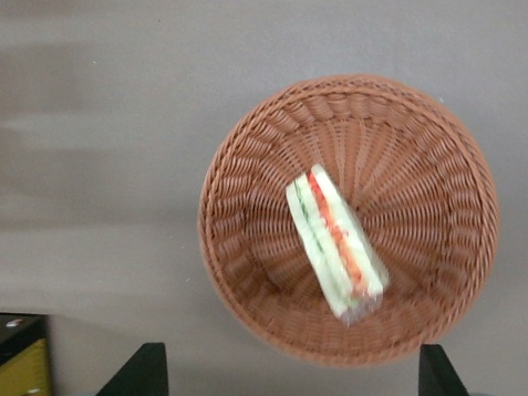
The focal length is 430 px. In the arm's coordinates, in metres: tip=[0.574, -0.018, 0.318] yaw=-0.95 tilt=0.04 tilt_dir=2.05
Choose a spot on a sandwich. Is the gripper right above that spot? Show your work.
Sandwich: at (334, 242)
Where the gripper would land: (322, 229)
Gap right in the image ~ 0.011 m
Gap up in the image ~ -0.010 m
Image right, in the arm's axes = (cos(yaw), sin(yaw)) = (cos(-0.95), sin(-0.95)) = (0.582, -0.813)
Image up, in the arm's axes = (-sin(yaw), cos(yaw)) = (0.813, 0.582)
Move = gap right * image right + gap up * image up = 0.011 * (0.582, -0.813) + (-0.010) * (0.813, 0.582) = (-0.002, -0.015) m
Target = tip + move = (0.574, -0.018) + (-0.002, -0.015) = (0.572, -0.033) m
Distance to move = sqrt((-0.002)**2 + (-0.015)**2) = 0.015 m
Lined up (within 0.02 m)? 0.015 < 0.02, so yes
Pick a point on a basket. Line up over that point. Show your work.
Basket: at (436, 153)
Where the gripper would land: (322, 229)
Gap right in the image ~ 0.113 m
Gap up in the image ~ 0.067 m
Image right, in the arm's axes = (cos(yaw), sin(yaw)) = (cos(-0.95), sin(-0.95)) = (0.582, -0.813)
Image up, in the arm's axes = (-sin(yaw), cos(yaw)) = (0.813, 0.582)
Move = gap right * image right + gap up * image up = 0.113 * (0.582, -0.813) + 0.067 * (0.813, 0.582) = (0.120, -0.053) m
Target = tip + move = (0.574, -0.018) + (0.120, -0.053) = (0.694, -0.071) m
Distance to move = sqrt(0.120**2 + (-0.053)**2) = 0.131 m
Lined up already (within 0.02 m)? 0.131 >= 0.02, so no
